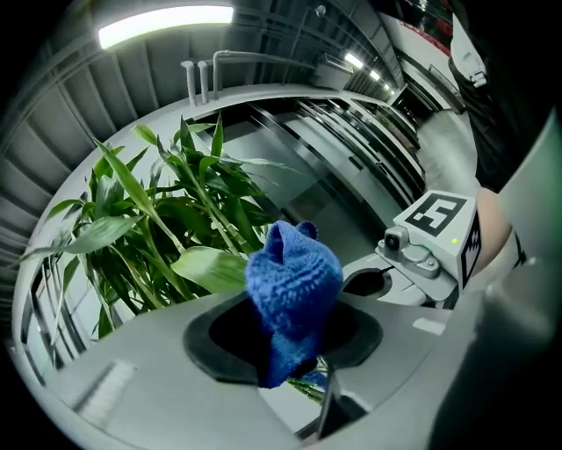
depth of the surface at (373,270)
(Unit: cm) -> 12.3
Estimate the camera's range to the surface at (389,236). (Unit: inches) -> 4.7
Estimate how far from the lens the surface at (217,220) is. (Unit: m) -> 0.263
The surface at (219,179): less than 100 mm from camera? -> nope
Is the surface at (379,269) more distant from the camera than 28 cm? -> nope
